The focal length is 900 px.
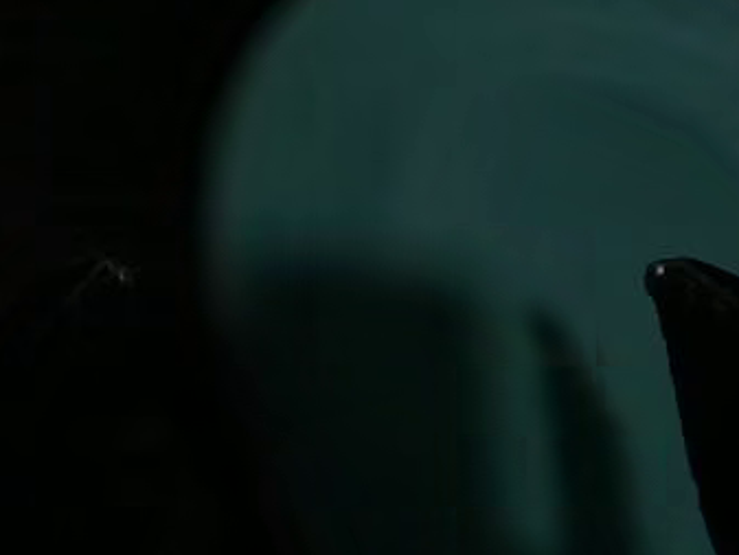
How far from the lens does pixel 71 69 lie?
0.156 metres

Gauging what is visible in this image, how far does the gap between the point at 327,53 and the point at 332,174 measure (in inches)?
1.22

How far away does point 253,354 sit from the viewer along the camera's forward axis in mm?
135

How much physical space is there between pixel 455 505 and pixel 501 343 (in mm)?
32

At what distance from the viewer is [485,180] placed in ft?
0.583

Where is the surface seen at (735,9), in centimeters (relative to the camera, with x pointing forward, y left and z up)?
(24.3, -10.1, 7.4)

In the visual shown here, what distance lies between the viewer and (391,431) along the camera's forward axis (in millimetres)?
139

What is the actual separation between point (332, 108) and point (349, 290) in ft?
0.130

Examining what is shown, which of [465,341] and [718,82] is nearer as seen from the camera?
[465,341]

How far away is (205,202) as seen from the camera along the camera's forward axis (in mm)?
148

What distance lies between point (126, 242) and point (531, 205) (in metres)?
0.083

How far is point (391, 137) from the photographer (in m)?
0.171

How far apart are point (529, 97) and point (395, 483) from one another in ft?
0.332

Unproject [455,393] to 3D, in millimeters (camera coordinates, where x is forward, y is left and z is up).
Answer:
(148, -14, -19)

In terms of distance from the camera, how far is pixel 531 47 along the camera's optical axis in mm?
208

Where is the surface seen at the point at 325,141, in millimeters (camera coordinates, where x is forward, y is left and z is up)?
(163, 8, 25)

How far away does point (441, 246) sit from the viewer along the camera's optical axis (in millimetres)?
163

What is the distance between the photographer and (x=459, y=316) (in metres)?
0.157

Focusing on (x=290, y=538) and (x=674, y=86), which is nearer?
(x=290, y=538)

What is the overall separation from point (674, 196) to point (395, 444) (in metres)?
0.106
